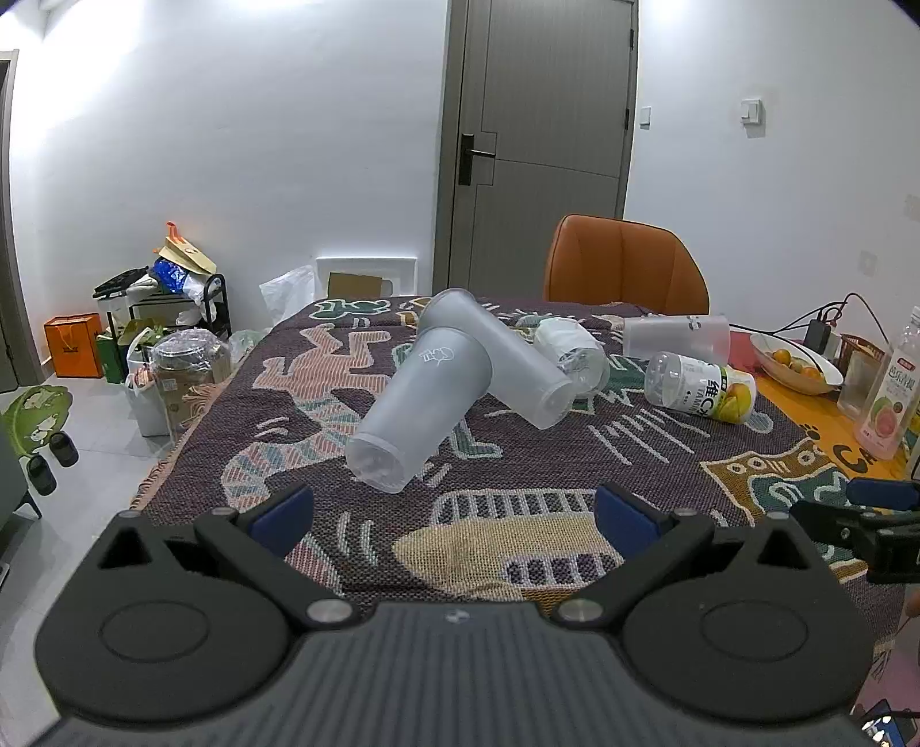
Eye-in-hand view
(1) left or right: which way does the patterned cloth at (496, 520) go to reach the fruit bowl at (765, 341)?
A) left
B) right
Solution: B
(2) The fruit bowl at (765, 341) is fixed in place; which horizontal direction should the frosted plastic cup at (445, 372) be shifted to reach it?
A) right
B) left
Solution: A
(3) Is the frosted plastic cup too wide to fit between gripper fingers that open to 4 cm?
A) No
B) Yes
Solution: B
